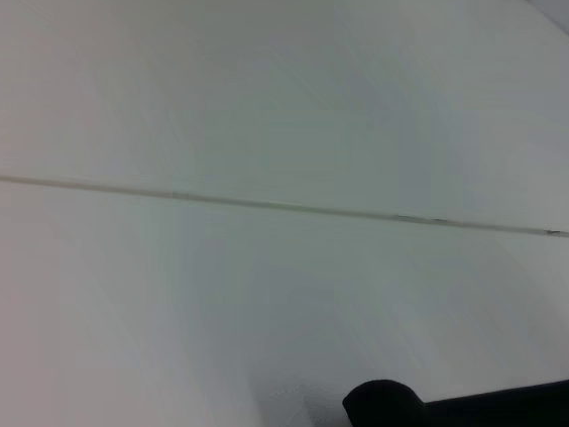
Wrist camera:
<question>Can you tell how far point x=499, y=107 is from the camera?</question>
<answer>Approximately 22.4 inches.</answer>
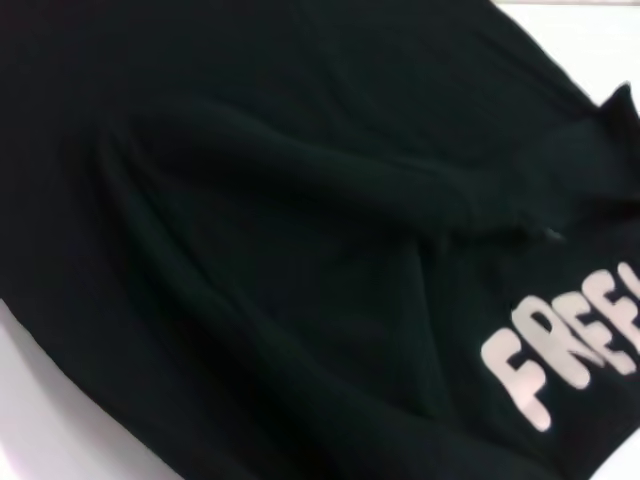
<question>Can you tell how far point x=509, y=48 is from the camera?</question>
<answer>Approximately 20.3 inches.</answer>
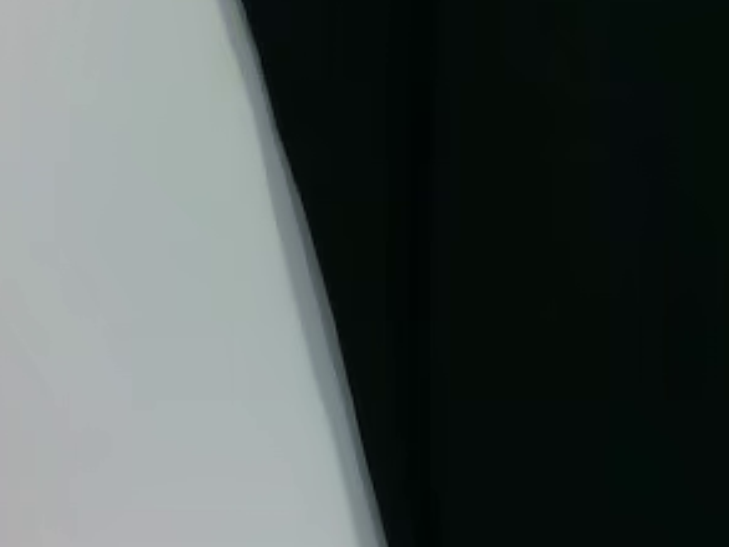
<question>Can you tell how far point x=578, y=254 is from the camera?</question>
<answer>Approximately 10.0 inches.</answer>
